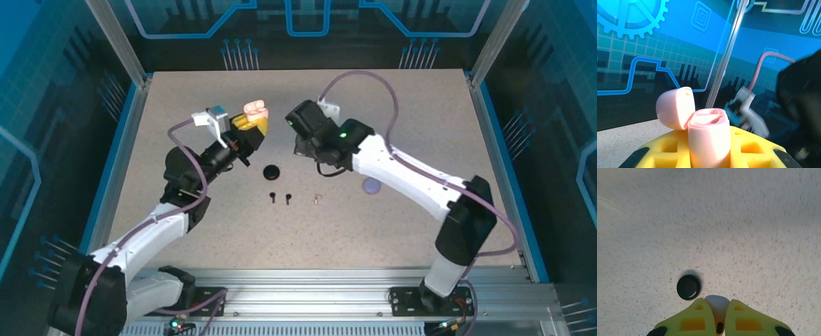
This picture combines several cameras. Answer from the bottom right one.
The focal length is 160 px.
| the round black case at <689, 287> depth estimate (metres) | 0.296 |
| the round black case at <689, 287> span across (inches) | 1.8 |
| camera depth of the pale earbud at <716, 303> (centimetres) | 8.7 |
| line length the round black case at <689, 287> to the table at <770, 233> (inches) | 7.1 |
